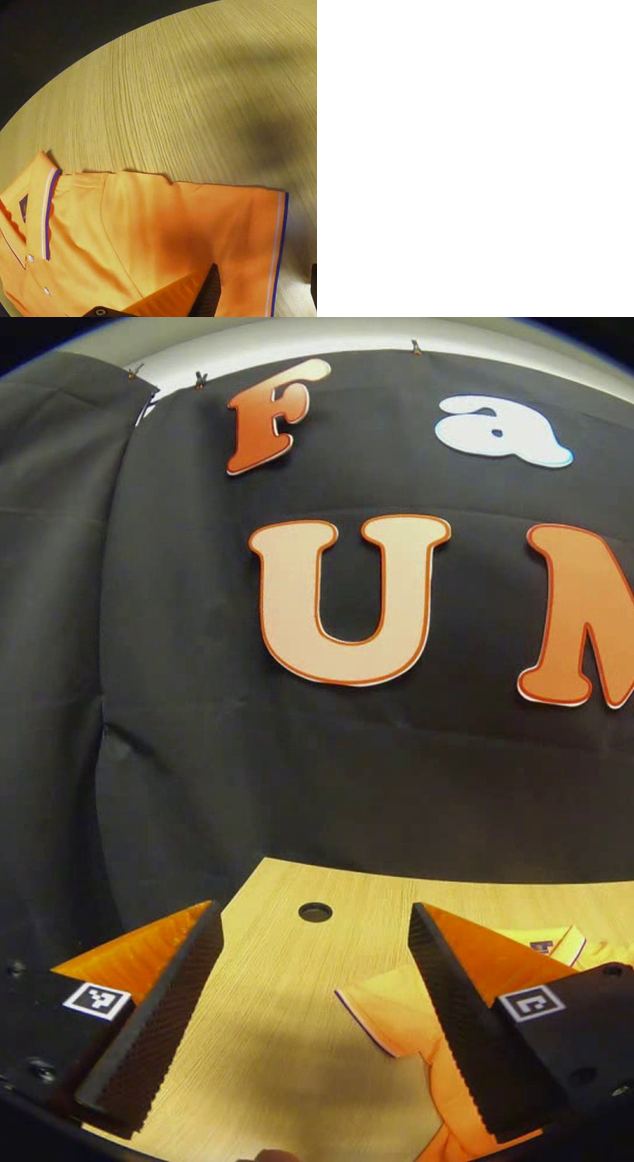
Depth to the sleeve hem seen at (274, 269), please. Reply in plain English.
About 115 millimeters.

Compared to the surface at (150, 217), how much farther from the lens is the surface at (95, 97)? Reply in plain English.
Depth difference is 77 millimeters.

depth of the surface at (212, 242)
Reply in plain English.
I'd estimate 140 millimeters.

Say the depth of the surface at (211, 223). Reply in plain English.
145 millimeters or so.

